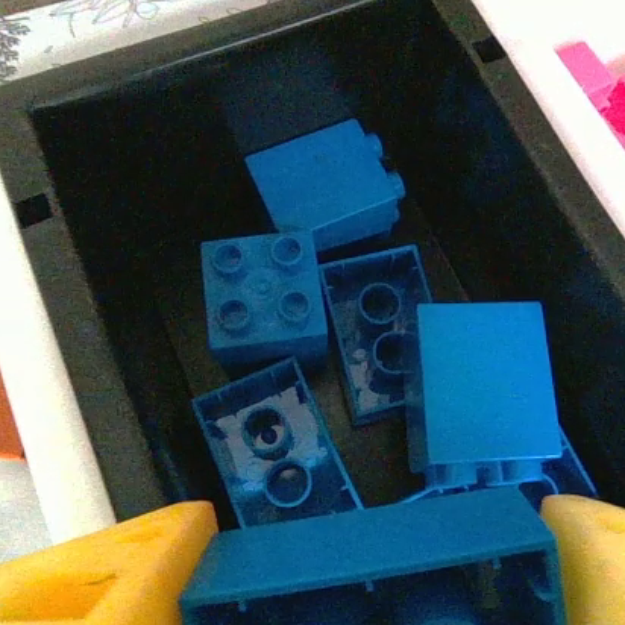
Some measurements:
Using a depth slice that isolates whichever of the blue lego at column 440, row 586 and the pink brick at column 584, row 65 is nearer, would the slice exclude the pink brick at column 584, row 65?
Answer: Yes.
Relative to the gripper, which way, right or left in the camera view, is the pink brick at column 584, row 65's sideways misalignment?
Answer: Right.
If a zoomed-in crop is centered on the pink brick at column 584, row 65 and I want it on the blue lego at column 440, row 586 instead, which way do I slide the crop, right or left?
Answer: Left.
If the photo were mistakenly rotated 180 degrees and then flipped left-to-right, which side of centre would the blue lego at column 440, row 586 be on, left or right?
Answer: Right.
